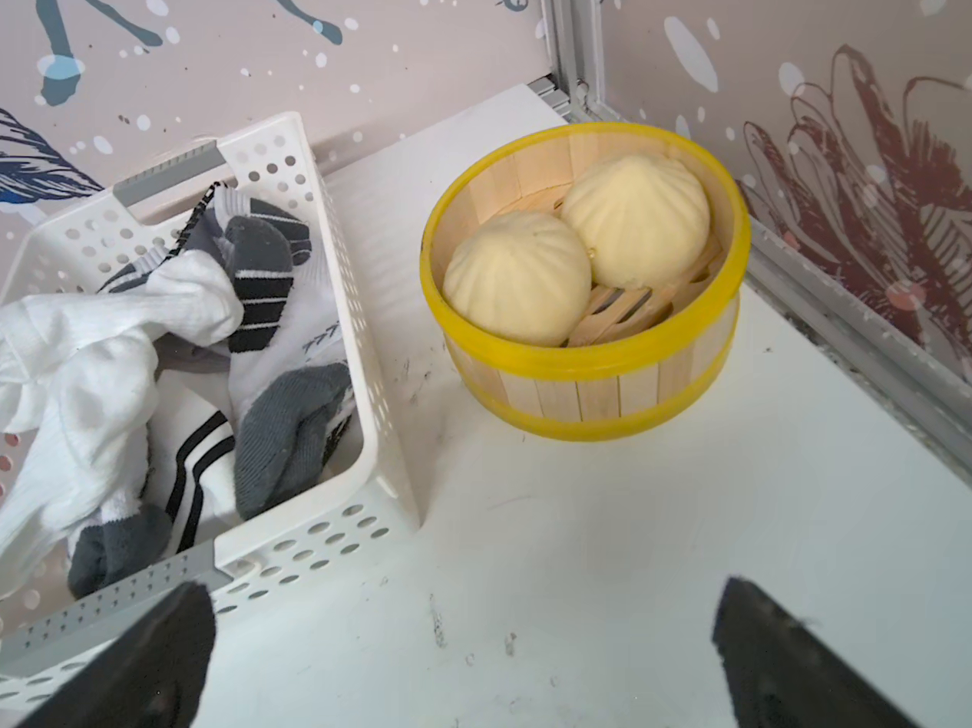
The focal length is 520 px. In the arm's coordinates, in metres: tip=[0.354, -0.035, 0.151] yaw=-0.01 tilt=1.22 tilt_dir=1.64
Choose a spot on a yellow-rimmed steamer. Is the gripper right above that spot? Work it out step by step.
Yellow-rimmed steamer: pixel (583, 354)
Where the gripper would land: (547, 720)
Gap right in the image ≈ 0.034 m
Gap up in the image ≈ 0.105 m
Image right, in the arm's axes = (cos(yaw), sin(yaw)) = (cos(-0.01), sin(-0.01)) = (1.000, -0.010)
Image up, in the arm's axes = (-sin(yaw), cos(yaw)) = (0.010, 1.000)
Move = gap right × image right + gap up × image up = 0.034 × (1.000, -0.010) + 0.105 × (0.010, 1.000) = (0.035, 0.105) m
Target = tip + move = (0.354, -0.035) + (0.035, 0.105) = (0.389, 0.070) m
Length of the move = √(0.035² + 0.105²) = 0.111 m
Lined up (within 0.02 m)? 0.111 ≥ 0.02, so no
